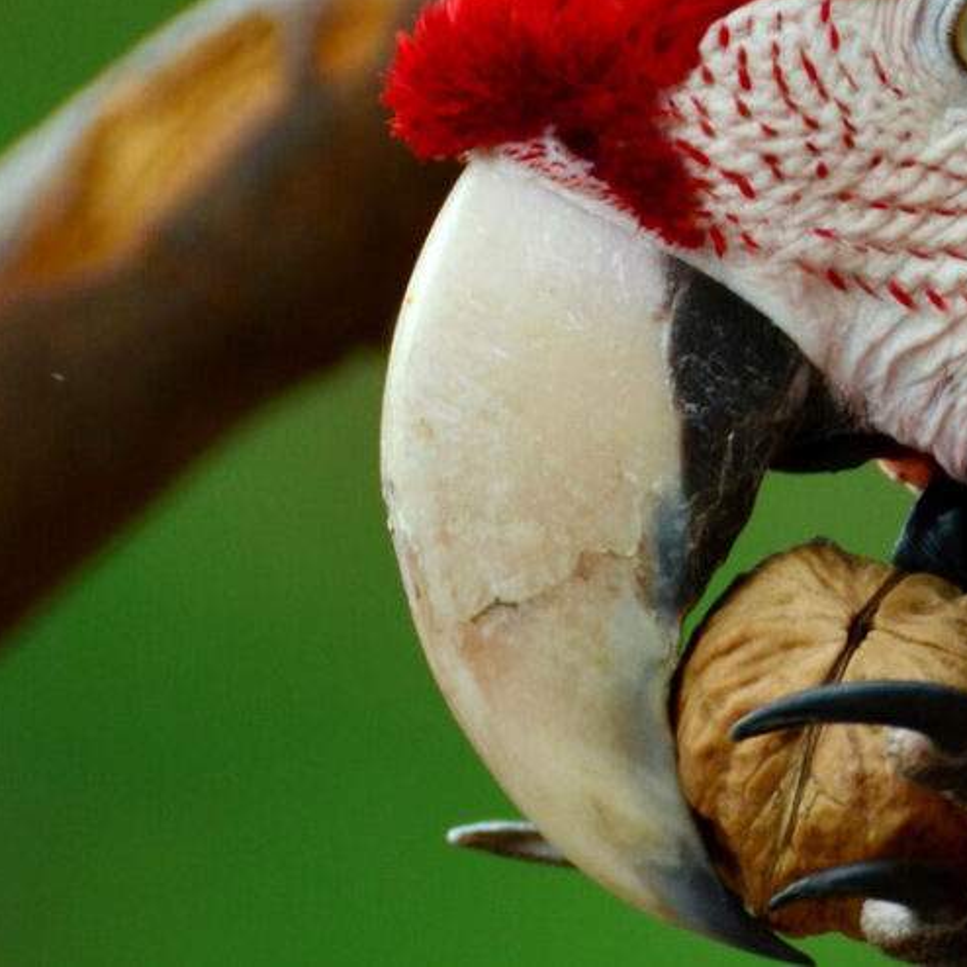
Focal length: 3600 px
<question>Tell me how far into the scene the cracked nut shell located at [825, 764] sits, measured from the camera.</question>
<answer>37.2 cm</answer>
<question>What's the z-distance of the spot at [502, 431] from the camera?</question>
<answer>35.8 cm</answer>
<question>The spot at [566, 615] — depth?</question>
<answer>35.9 cm</answer>
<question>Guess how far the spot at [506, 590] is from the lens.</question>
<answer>35.8 cm</answer>
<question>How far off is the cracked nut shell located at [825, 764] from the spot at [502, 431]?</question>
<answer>4.9 cm</answer>
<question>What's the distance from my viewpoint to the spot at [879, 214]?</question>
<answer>36.9 cm</answer>
